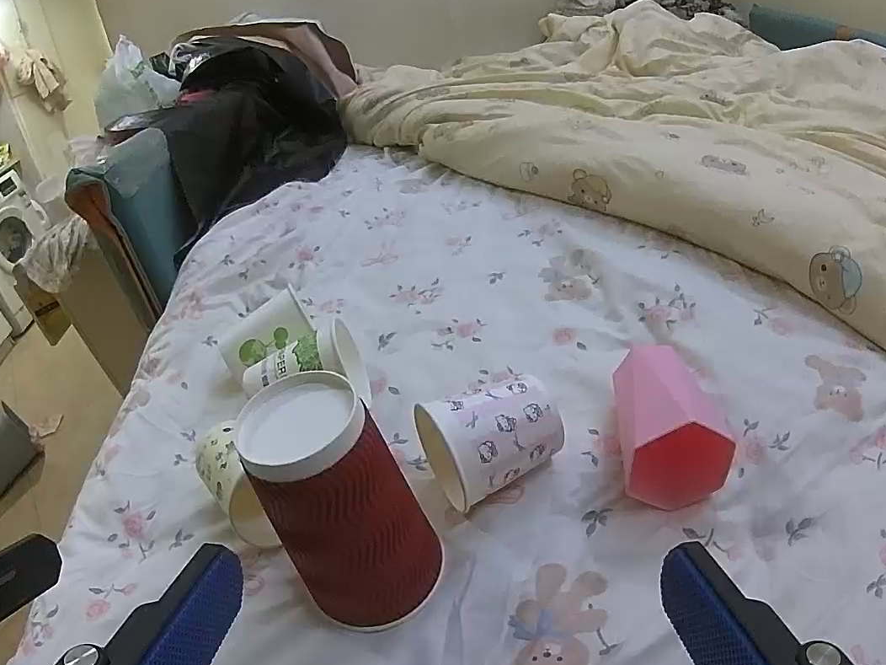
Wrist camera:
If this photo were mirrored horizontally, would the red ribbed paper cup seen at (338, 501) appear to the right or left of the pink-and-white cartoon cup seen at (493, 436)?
Right
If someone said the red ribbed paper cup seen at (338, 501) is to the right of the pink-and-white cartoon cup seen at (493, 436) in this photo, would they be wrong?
Yes
